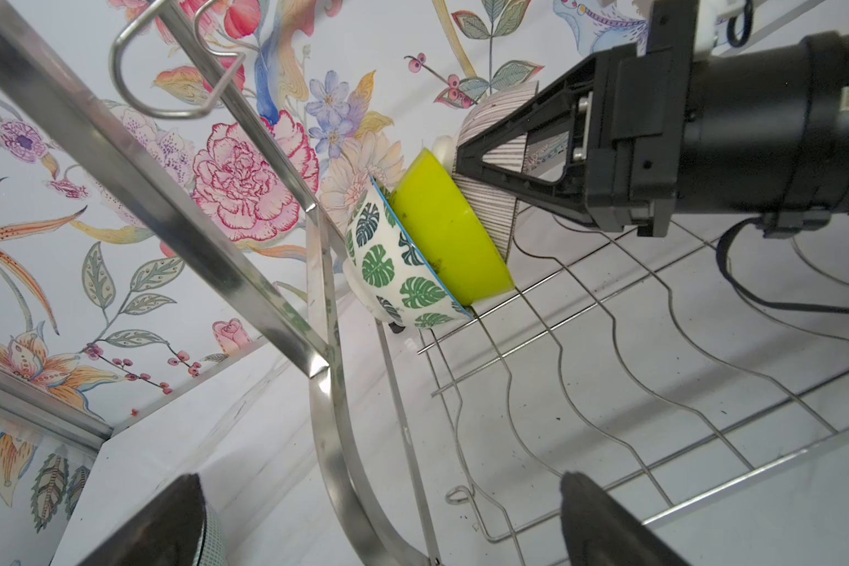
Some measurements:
> If you stood in front of the camera, facing it, which way, left or right, would you turn your head to look straight at the dish rack at <106, 153>?
right
> Going by the picture, should the dish rack at <106, 153> be shifted left or right to make it more off-centre?
left
